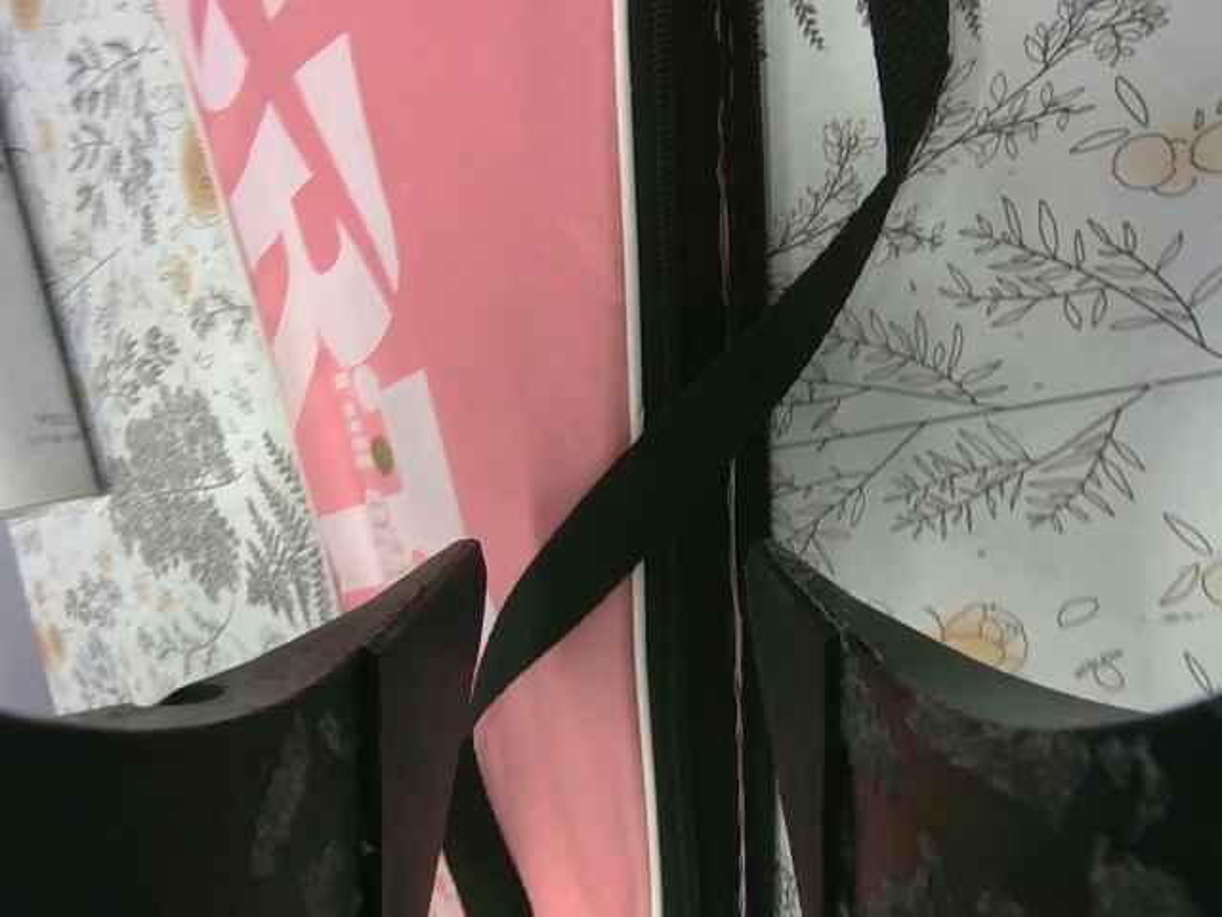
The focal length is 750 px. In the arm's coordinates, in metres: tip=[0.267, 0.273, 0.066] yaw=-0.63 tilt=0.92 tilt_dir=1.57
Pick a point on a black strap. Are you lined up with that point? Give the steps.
Black strap: pixel (634, 507)
Where the gripper would land if it went straight down: (650, 548)
Gap right in the image ≈ -0.002 m
Gap up in the image ≈ 0.010 m
Image right, in the arm's axes = (cos(yaw), sin(yaw)) = (cos(-0.63), sin(-0.63)) = (0.808, -0.589)
Image up, in the arm's axes = (-sin(yaw), cos(yaw)) = (0.589, 0.808)
Move = gap right · image right + gap up · image up = -0.002 · (0.808, -0.589) + 0.010 · (0.589, 0.808) = (0.004, 0.009) m
New position = tip + move = (0.267, 0.273) + (0.004, 0.009) = (0.271, 0.282) m
Distance to move = √(0.004² + 0.009²) = 0.010 m
Lined up (within 0.02 m)? 0.010 < 0.02, so yes
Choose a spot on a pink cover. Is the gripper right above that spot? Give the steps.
Pink cover: pixel (417, 151)
Where the gripper would land if it went straight down: (650, 548)
Gap right in the image ≈ -0.065 m
Gap up in the image ≈ 0.090 m
Image right, in the arm's axes = (cos(yaw), sin(yaw)) = (cos(-0.63), sin(-0.63)) = (0.808, -0.589)
Image up, in the arm's axes = (-sin(yaw), cos(yaw)) = (0.589, 0.808)
Move = gap right · image right + gap up · image up = -0.065 · (0.808, -0.589) + 0.090 · (0.589, 0.808) = (0.000, 0.111) m
New position = tip + move = (0.267, 0.273) + (0.000, 0.111) = (0.267, 0.384) m
Distance to move = √(0.000² + 0.111²) = 0.111 m
Lined up (within 0.02 m)? 0.111 ≥ 0.02, so no
